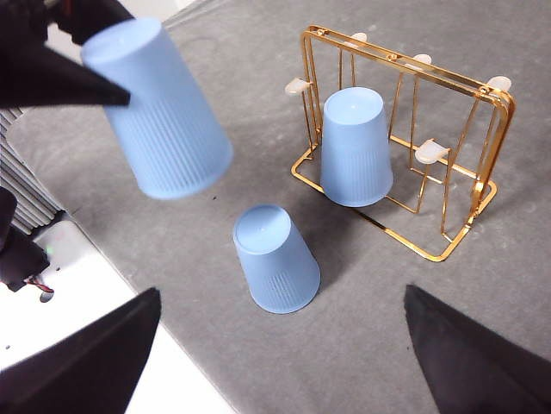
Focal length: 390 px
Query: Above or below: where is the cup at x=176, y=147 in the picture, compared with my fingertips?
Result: above
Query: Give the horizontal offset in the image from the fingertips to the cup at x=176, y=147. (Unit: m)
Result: 0.063m left
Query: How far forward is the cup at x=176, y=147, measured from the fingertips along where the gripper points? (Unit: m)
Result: 0.122m
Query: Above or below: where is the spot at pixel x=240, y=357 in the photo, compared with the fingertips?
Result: below
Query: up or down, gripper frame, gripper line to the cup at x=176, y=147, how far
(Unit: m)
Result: 0.022m up
